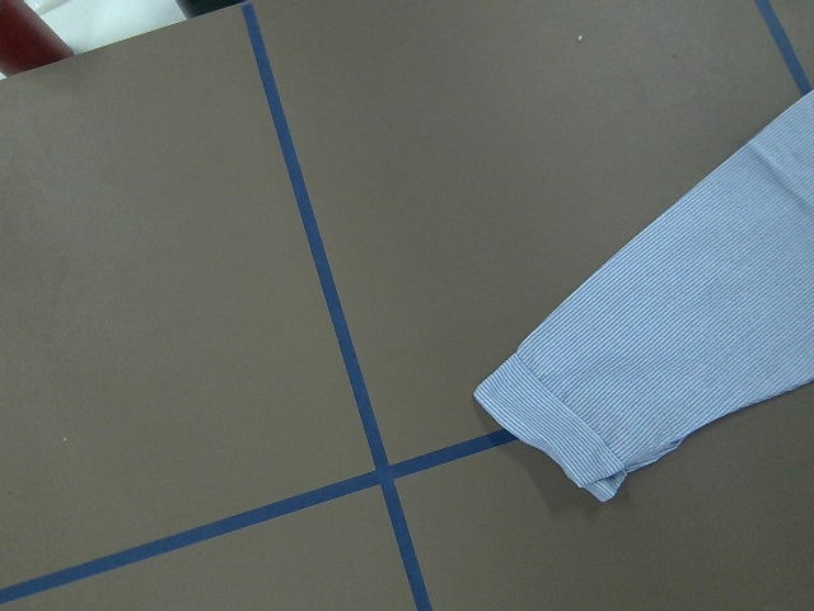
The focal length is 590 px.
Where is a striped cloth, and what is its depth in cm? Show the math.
Location: (688, 330)
Edge pixels: (637, 236), (770, 396)
Span in the image = sqrt((770 - 637)^2 + (396 - 236)^2) = 208 px
Actual span ≈ 14.7 cm
Distance = focal length * actual span / span in the image = 590 * 14.7 / 208 = 41.7 cm
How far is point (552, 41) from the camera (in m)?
0.48
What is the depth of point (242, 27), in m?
0.49
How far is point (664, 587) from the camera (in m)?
0.40
